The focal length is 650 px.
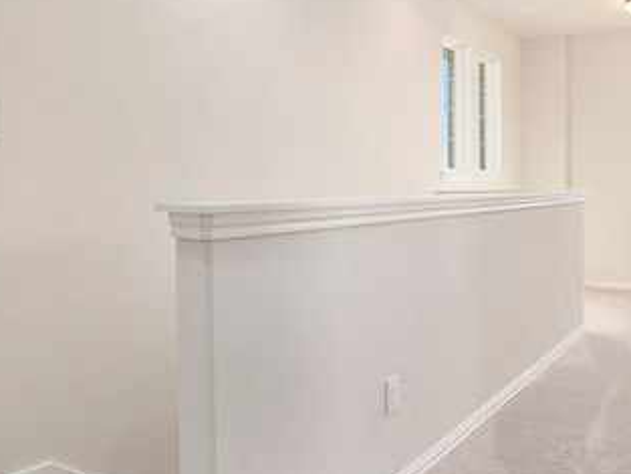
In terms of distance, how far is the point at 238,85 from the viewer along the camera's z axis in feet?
10.8

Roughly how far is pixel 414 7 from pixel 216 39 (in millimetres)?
2285

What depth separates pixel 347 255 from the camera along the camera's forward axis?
198cm

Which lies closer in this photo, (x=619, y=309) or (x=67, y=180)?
(x=67, y=180)

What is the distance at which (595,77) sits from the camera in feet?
21.9

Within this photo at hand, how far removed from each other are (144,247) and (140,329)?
345mm

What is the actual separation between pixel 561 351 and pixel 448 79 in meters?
2.82

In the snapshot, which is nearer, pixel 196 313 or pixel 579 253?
pixel 196 313

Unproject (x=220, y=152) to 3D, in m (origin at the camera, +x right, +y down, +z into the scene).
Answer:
(-0.45, -0.42, 3.19)

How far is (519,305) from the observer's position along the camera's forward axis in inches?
132

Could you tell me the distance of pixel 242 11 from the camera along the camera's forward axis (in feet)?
10.8

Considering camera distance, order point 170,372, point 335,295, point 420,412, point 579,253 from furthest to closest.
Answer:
point 579,253, point 170,372, point 420,412, point 335,295

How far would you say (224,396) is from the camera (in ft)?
5.24

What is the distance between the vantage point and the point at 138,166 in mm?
2780

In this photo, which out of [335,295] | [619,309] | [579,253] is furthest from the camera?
[619,309]

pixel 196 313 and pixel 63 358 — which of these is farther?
pixel 63 358

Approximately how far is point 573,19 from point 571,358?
3691 millimetres

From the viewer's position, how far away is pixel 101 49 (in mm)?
2614

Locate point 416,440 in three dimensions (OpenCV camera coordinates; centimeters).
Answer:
(37, 73, 242)

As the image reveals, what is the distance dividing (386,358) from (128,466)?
1292 millimetres

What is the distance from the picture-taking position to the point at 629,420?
2895 millimetres

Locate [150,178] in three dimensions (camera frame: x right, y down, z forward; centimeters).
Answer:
(-70, -26, 283)

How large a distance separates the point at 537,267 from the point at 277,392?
2.29 m
